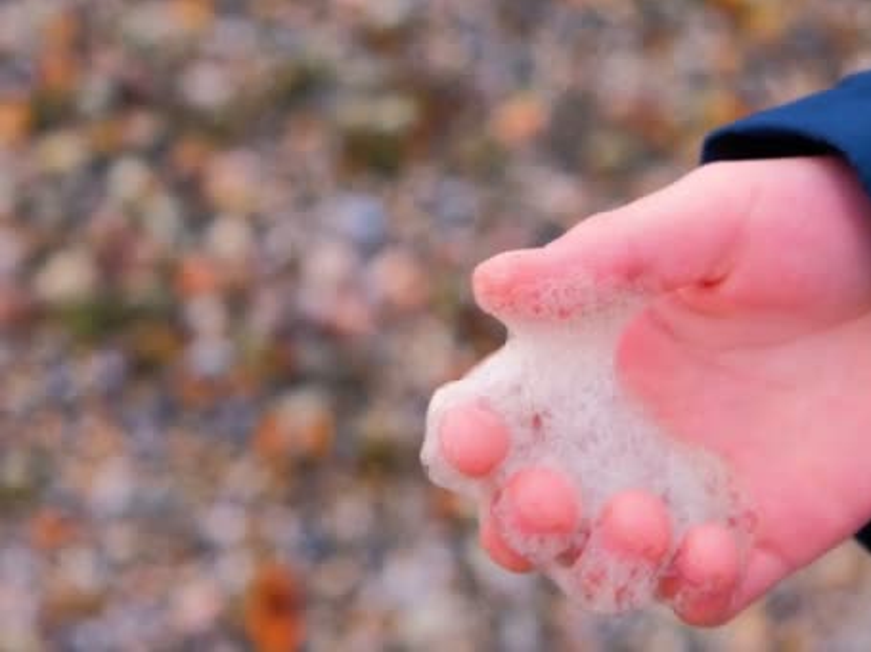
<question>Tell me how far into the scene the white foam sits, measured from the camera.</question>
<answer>It's about 43.6 cm away.</answer>
